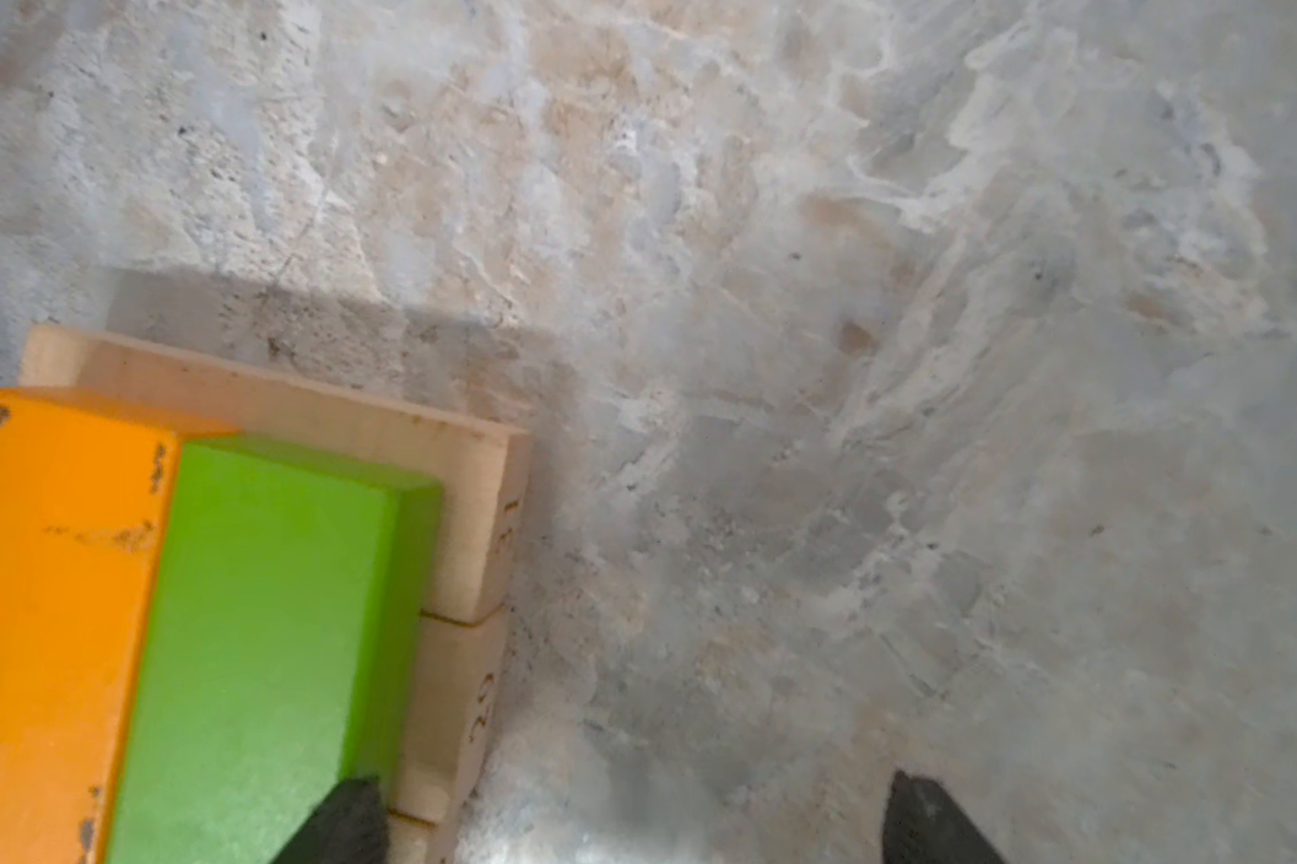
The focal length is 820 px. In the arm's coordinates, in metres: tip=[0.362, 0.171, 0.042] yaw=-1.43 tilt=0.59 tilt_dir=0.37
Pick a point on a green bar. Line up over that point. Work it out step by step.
Green bar: at (300, 536)
Where the gripper would land: (646, 743)
Offset right in the image ≈ -0.038 m
Offset up in the image ≈ 0.031 m
Image right, in the arm's axes = (cos(yaw), sin(yaw)) = (cos(-1.43), sin(-1.43)) = (0.140, -0.990)
Image up, in the arm's axes = (-sin(yaw), cos(yaw)) = (0.990, 0.140)
Move = offset right * image right + offset up * image up = -0.038 * (0.140, -0.990) + 0.031 * (0.990, 0.140) = (0.025, 0.042) m
Goal = tip + move = (0.362, 0.171) + (0.025, 0.042) = (0.387, 0.213) m
Length of the move = sqrt(0.025^2 + 0.042^2) = 0.049 m
Lined up to begin with (within 0.02 m)? 0.049 >= 0.02, so no
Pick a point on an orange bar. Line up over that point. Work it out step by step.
Orange bar: at (71, 470)
Where the gripper would land: (646, 743)
Offset right in the image ≈ -0.069 m
Offset up in the image ≈ 0.038 m
Image right, in the arm's axes = (cos(yaw), sin(yaw)) = (cos(-1.43), sin(-1.43)) = (0.140, -0.990)
Image up, in the arm's axes = (-sin(yaw), cos(yaw)) = (0.990, 0.140)
Move = offset right * image right + offset up * image up = -0.069 * (0.140, -0.990) + 0.038 * (0.990, 0.140) = (0.028, 0.074) m
Goal = tip + move = (0.362, 0.171) + (0.028, 0.074) = (0.390, 0.245) m
Length of the move = sqrt(0.028^2 + 0.074^2) = 0.079 m
Lined up to begin with (within 0.02 m)? 0.079 >= 0.02, so no
